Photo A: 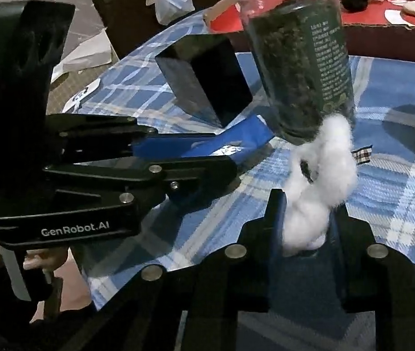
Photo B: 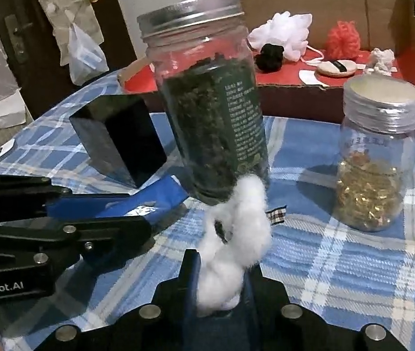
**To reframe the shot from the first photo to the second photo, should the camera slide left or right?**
Right.

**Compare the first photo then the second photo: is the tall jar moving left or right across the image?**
Left.

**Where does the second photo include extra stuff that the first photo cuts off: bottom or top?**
Top.

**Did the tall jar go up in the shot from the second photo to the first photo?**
Yes.

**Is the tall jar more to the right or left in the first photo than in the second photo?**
Right.

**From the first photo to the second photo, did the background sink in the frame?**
Yes.

